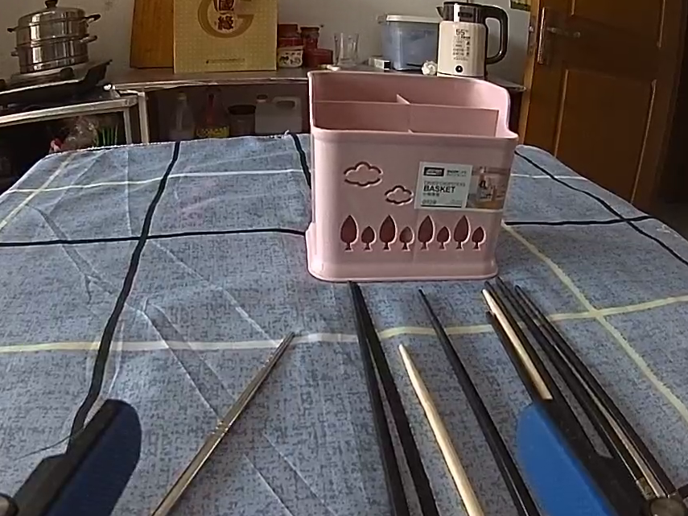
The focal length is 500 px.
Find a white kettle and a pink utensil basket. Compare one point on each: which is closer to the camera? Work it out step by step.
White kettle: pixel (463, 34), depth ≈ 125.4 cm
Pink utensil basket: pixel (410, 175), depth ≈ 32.9 cm
Compare the depths: 32.9 < 125.4
Answer: pink utensil basket
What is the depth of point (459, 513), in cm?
18.8
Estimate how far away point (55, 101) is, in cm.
116.2
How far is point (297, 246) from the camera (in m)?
0.407
